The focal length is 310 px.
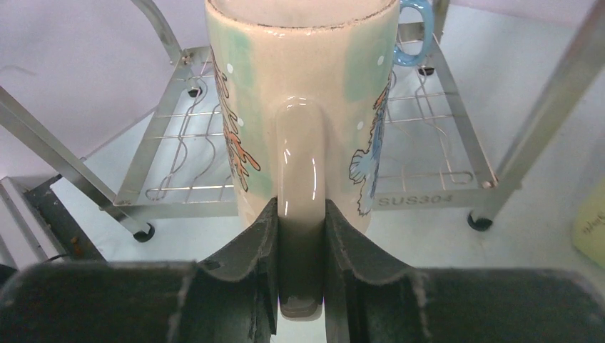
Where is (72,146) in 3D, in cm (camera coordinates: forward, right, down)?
(50.9, -38.9, -4.1)

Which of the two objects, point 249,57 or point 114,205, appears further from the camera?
point 114,205

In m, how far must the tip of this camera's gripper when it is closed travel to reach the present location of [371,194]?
0.043

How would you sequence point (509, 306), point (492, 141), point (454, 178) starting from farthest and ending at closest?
point (492, 141) → point (454, 178) → point (509, 306)

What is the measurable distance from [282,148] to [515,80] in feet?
1.552

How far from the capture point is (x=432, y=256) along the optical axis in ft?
1.007

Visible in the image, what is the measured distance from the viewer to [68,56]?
45.2cm

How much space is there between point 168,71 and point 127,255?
367 mm

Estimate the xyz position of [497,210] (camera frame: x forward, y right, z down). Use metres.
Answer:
(0.294, 0.185, 0.037)

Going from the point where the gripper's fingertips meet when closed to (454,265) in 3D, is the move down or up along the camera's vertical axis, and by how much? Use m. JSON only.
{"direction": "down", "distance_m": 0.075}

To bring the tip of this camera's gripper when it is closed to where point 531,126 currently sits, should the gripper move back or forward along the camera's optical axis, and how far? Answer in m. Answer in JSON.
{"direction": "forward", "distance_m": 0.064}

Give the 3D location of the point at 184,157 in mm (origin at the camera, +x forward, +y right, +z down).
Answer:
(411, -161, -19)

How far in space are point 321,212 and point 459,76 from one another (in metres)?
0.450

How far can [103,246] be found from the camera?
1.203ft

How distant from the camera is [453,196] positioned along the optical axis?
27.5cm

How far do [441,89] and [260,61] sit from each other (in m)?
0.423

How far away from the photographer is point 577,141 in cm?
36.7

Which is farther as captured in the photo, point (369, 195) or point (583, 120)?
point (583, 120)

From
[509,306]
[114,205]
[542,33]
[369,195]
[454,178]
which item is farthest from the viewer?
[542,33]

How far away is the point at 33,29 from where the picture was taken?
411 mm

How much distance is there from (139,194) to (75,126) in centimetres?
26.6

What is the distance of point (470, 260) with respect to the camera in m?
0.299

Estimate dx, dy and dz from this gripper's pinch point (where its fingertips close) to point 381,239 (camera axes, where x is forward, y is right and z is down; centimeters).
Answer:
(17.6, 8.2, 5.4)

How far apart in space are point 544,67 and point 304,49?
1.695 ft

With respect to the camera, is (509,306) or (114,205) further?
(114,205)

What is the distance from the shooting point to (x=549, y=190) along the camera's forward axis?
33.2 centimetres

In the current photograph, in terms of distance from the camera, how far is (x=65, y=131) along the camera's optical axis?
1.616 feet
